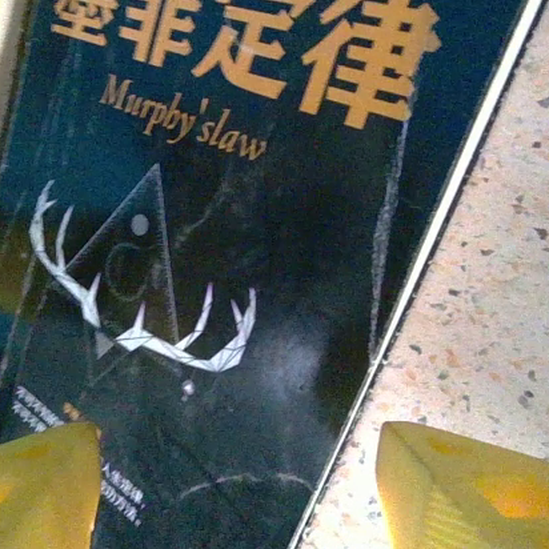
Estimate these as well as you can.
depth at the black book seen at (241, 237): 13 centimetres
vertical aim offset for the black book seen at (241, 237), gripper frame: Up: 2 centimetres
